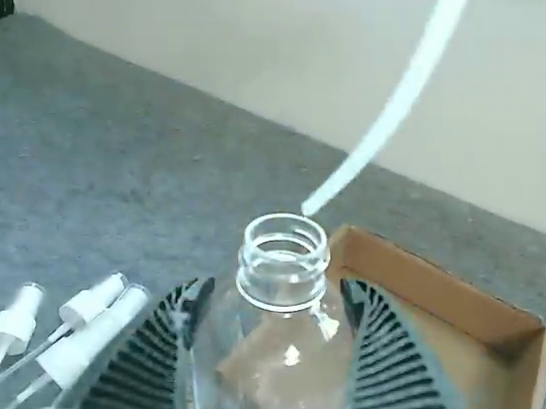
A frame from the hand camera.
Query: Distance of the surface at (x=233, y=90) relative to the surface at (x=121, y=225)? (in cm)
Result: 24.0 centimetres
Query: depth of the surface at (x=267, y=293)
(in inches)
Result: 4.2 inches
